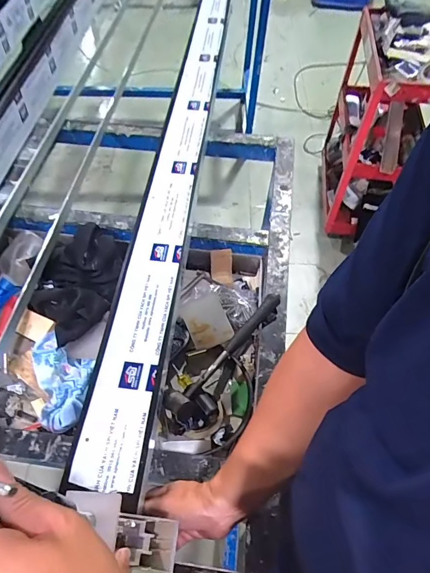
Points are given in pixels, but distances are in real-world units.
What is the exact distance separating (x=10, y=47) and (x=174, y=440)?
1.44 m

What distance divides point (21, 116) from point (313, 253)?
56.47 inches

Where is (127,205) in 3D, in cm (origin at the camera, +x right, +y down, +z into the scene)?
(-49.9, -42.8, 219.2)

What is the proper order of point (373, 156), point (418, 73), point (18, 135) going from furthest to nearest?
point (373, 156) → point (418, 73) → point (18, 135)

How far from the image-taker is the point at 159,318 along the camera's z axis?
606mm

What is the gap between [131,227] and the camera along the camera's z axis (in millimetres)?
829

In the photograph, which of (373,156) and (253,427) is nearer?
(253,427)

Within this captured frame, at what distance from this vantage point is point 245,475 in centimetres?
40.9

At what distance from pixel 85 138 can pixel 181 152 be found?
346 millimetres

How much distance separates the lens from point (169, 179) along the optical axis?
0.84m

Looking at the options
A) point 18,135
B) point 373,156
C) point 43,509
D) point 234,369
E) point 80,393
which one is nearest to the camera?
point 43,509

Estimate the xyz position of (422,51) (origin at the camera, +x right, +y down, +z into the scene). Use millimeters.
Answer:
(794, -882, 1706)

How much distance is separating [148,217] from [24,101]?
20.66 inches

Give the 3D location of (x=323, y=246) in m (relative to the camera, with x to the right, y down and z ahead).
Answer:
(0.543, -0.181, 2.026)

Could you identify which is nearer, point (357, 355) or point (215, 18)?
point (357, 355)

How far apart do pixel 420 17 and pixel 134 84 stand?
4.977 ft

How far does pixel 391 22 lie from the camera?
178.6cm

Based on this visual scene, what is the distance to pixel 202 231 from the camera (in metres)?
0.82

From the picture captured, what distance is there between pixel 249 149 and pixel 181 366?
623 millimetres

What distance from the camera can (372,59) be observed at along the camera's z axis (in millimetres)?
1662

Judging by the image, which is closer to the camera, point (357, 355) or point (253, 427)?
point (357, 355)

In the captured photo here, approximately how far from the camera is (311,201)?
2.23m

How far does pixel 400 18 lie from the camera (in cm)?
178.6
